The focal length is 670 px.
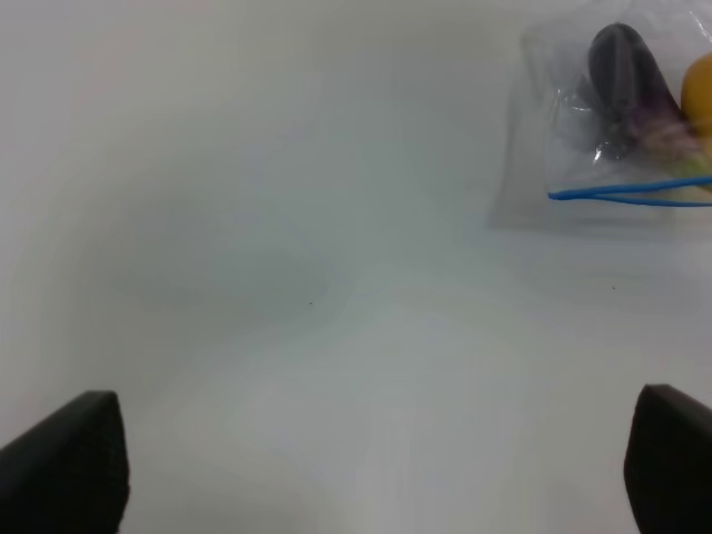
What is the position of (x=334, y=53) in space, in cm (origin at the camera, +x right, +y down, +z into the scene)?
(-2.2, -17.4, 54.1)

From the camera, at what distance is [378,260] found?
445mm

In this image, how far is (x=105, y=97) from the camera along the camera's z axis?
0.495 m

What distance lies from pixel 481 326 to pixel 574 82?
236 mm

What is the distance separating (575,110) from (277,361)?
304 mm

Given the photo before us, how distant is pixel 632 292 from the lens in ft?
1.494

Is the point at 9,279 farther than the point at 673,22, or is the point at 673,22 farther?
the point at 673,22

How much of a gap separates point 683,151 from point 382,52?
9.43 inches

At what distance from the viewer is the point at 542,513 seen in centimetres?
36.8

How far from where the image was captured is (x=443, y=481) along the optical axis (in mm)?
376

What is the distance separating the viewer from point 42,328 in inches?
15.84

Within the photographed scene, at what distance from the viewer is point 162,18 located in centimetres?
54.8

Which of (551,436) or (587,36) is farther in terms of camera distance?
(587,36)

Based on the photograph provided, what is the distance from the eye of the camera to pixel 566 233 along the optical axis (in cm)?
47.4

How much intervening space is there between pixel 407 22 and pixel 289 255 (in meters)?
0.254

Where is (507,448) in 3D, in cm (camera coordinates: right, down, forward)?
(8.4, 10.2, 38.9)

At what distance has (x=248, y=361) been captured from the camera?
15.92 inches

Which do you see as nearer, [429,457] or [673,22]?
[429,457]

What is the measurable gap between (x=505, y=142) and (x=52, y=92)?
0.334m

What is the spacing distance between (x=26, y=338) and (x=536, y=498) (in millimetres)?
306

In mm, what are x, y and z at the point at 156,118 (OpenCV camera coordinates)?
(-148, -110, 487)
